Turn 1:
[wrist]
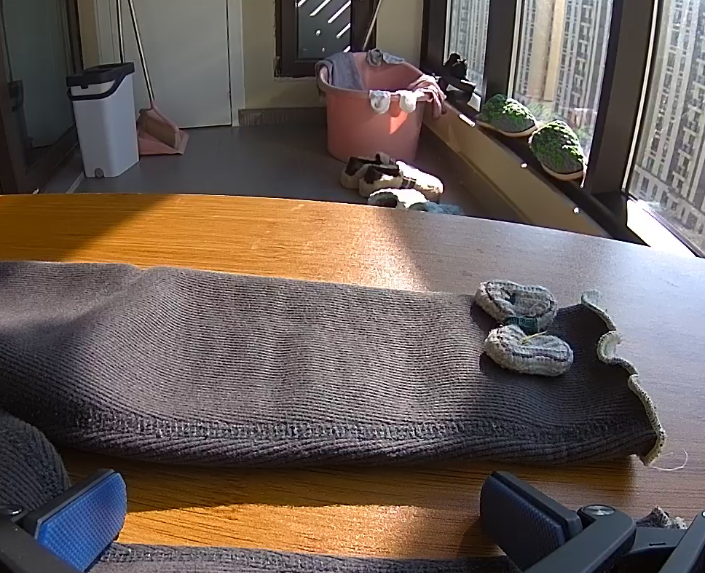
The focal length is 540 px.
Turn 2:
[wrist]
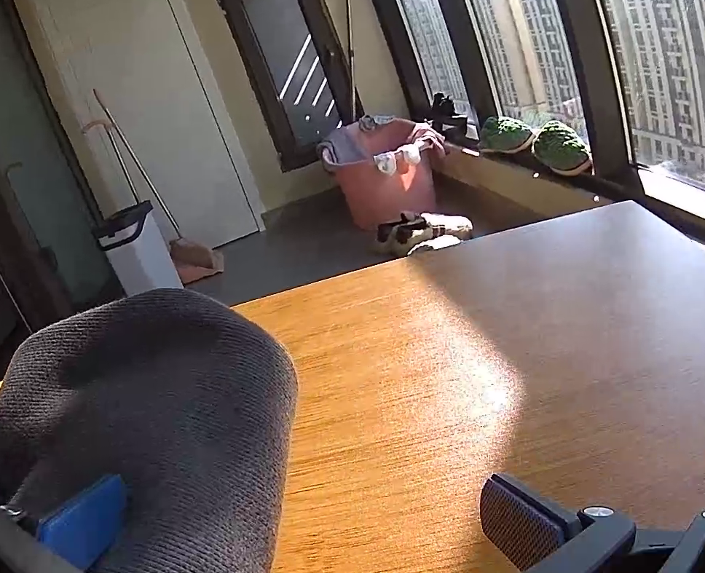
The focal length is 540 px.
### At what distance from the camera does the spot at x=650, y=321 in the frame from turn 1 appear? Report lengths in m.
Roughly 0.253 meters.

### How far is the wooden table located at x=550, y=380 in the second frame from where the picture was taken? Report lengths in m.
Roughly 0.228 meters.

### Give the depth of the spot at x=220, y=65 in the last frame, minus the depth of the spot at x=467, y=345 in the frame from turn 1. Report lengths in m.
2.084 meters.

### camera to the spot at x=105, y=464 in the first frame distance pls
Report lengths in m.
Roughly 0.155 meters.

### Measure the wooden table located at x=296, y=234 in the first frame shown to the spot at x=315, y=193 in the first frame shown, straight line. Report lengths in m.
Roughly 1.480 meters.

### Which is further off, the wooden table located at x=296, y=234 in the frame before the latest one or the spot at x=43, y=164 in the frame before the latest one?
The spot at x=43, y=164 in the frame before the latest one.

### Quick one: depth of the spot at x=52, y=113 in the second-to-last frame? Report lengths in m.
Roughly 1.960 meters.

